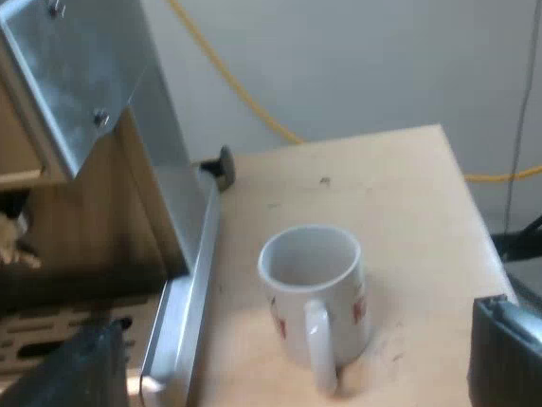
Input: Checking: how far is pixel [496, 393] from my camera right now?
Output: approximately 9.6 centimetres
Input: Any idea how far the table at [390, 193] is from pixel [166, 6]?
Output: approximately 67.1 centimetres
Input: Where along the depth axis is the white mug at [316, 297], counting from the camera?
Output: approximately 42.4 centimetres
